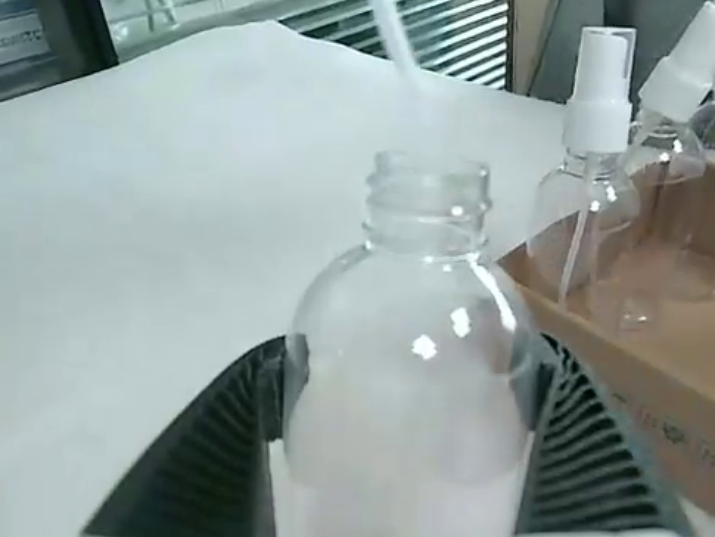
Estimate how far the surface at (165,466) lies from the surface at (307,145) in the physical scene. In millimetres, please. -> About 469 mm
Can you tell how far the surface at (242,52) is from the camera (millimetres)? -> About 742 mm
So how far away from us is the surface at (269,258) in this picture (millimetres)? -> About 412 mm
the camera and the surface at (236,106) more than 400 mm apart? (Y/N) -> Y
Please compute the straight-line distance between the surface at (363,469) and the surface at (242,52). In millimetres, please. -> About 694 mm
Need the farther of the surface at (363,469) and the surface at (165,466) from the camera. -> The surface at (363,469)
What is the depth value of the surface at (307,145) (millimetres)? -> About 545 mm
How far is the surface at (121,183) from me, looking through this camera (millimetres)? -> About 505 mm
